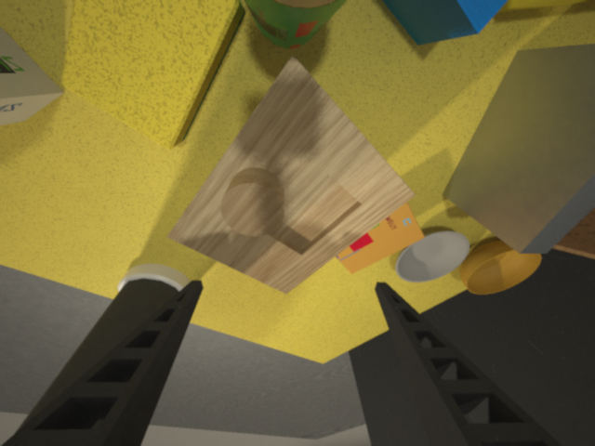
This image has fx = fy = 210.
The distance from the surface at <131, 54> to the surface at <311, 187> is 14.4 centimetres.
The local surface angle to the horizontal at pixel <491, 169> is 90°.
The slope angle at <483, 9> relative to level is 0°.
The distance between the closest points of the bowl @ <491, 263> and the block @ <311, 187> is 19.8 centimetres.
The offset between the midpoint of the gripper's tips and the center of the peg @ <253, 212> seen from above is 2.6 centimetres.
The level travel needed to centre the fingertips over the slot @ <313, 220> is 2.2 centimetres.
